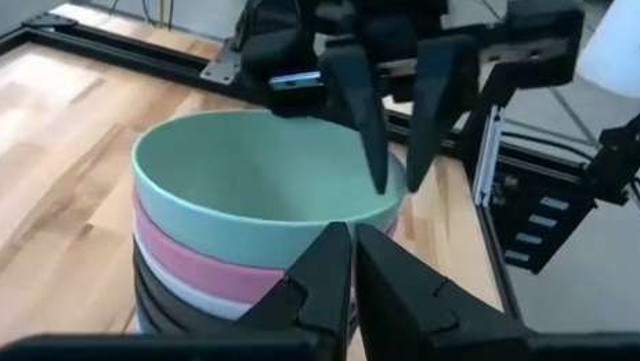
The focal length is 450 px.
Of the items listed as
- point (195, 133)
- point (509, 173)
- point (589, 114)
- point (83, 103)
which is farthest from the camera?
point (589, 114)

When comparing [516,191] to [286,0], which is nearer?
[286,0]

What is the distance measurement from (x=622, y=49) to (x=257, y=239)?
3.736 metres

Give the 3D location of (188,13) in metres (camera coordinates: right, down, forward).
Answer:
(-0.794, -1.009, 2.643)

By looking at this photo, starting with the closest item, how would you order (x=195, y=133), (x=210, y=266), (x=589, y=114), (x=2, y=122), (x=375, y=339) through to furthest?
(x=375, y=339) → (x=210, y=266) → (x=195, y=133) → (x=2, y=122) → (x=589, y=114)

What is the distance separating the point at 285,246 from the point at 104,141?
449 millimetres

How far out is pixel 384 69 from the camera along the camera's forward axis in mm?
265

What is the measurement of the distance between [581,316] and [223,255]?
70.56 inches

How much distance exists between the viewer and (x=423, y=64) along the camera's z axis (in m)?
0.237

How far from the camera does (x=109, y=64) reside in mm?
691

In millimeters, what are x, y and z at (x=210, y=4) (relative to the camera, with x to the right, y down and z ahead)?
(-712, -1141, 2851)

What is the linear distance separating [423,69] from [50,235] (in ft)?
1.242

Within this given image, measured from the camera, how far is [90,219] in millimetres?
450

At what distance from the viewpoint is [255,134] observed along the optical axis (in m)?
0.294

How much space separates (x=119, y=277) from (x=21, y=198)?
144 mm

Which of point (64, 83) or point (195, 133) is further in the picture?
point (64, 83)

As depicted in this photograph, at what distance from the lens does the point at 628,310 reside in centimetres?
171.6

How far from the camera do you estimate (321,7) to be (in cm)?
85.0

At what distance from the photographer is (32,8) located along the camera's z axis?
2.646 metres

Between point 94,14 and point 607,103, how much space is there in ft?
11.512

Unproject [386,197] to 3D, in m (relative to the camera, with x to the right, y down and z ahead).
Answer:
(0.036, 0.009, 0.250)

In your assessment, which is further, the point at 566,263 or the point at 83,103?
the point at 566,263

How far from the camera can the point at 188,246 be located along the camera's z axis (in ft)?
0.634
